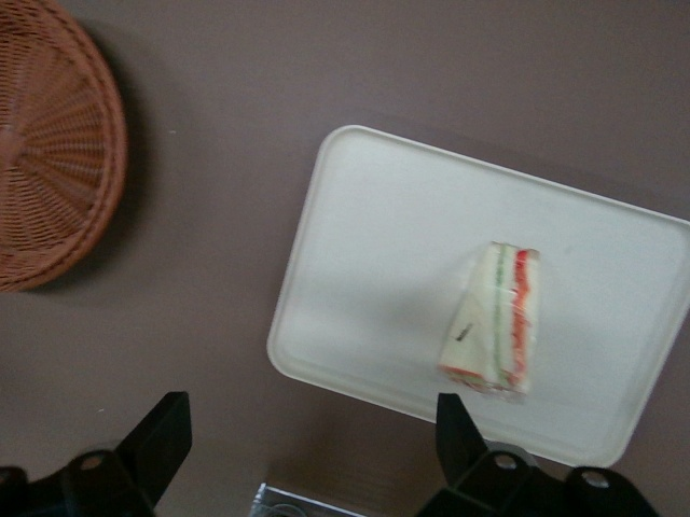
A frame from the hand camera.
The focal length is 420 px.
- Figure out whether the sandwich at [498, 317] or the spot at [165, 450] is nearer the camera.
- the spot at [165, 450]
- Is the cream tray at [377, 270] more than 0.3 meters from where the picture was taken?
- yes
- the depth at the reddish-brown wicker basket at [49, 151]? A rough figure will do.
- 0.42 meters
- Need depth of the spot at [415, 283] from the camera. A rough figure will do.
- 0.42 meters
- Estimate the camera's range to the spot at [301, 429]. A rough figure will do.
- 0.46 meters
